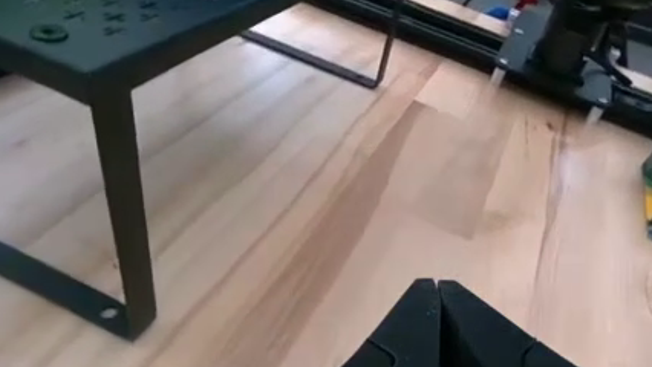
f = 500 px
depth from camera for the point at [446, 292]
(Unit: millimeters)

About 94 mm

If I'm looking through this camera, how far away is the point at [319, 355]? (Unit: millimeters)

About 240 mm

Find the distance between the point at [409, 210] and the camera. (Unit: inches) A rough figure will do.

About 13 in

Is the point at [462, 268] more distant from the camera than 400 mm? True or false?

False

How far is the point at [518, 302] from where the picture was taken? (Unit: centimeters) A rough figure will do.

About 28 cm

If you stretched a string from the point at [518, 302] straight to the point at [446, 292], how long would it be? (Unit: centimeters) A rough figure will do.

About 22 cm

